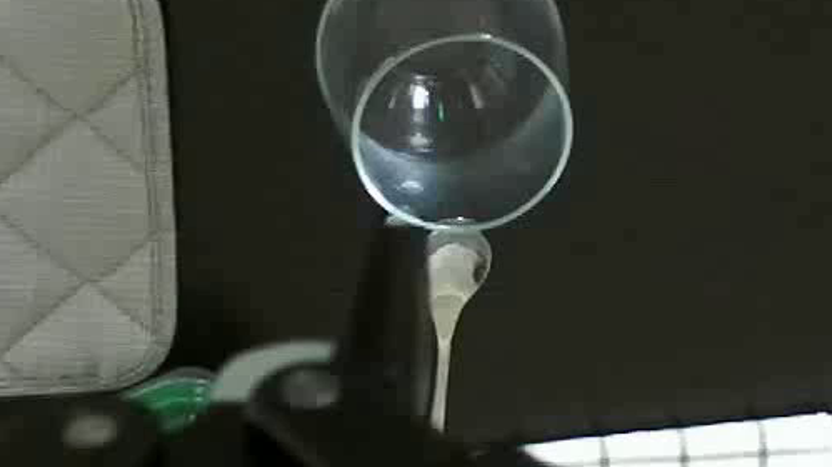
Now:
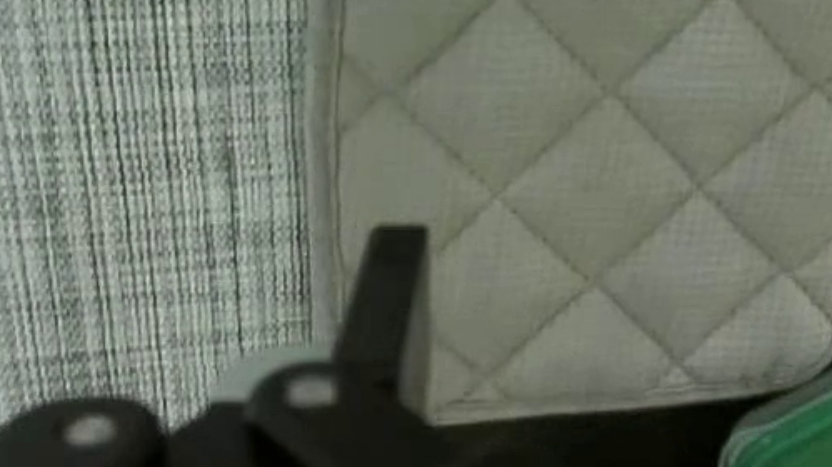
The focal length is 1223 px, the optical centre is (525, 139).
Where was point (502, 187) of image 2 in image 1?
out of view
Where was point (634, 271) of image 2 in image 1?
out of view
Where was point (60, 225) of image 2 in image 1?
out of view
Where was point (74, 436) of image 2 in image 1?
on the gripper
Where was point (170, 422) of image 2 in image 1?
out of view
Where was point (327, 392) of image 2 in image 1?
on the gripper
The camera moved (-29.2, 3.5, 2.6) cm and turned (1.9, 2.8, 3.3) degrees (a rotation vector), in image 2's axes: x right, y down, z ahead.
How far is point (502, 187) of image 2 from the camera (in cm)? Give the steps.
Same point in image 1: out of view, so can't triangulate
Depth by eye ≈ 41.3 cm
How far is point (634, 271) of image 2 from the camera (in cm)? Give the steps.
Same point in image 1: out of view, so can't triangulate
Depth by eye ≈ 43.9 cm
